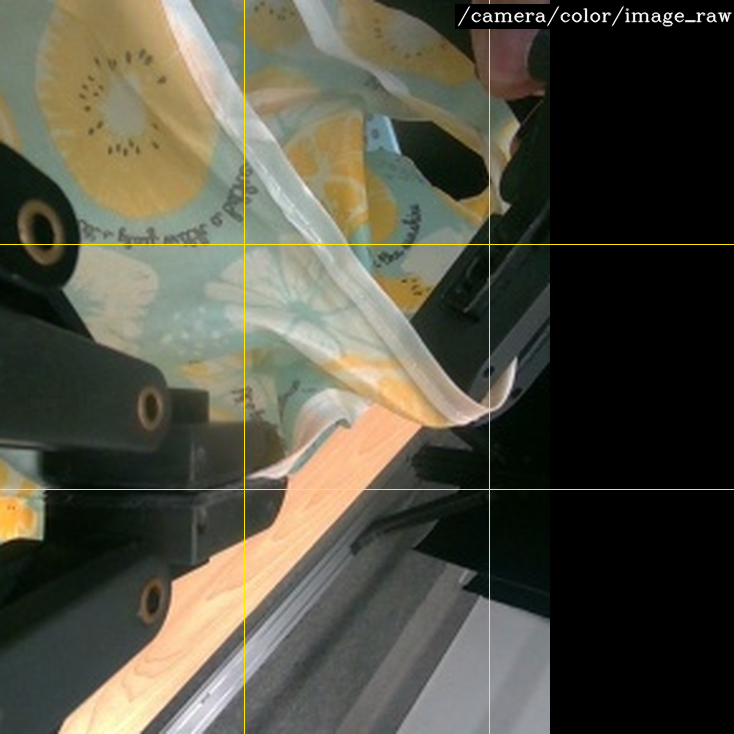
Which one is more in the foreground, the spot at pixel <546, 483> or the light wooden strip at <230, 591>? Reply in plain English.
The light wooden strip at <230, 591>, by the look of it.
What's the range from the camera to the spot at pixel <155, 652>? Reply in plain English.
The depth is 0.434 meters.
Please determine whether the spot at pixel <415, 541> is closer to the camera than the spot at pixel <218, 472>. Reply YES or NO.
NO
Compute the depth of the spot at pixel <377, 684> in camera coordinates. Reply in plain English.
Approximately 1.545 meters.
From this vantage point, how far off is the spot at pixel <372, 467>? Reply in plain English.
0.608 meters.
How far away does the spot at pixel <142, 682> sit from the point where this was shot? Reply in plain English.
Looks like 0.425 meters.
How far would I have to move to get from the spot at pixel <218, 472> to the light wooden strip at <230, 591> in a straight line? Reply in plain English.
It's about 0.444 meters.
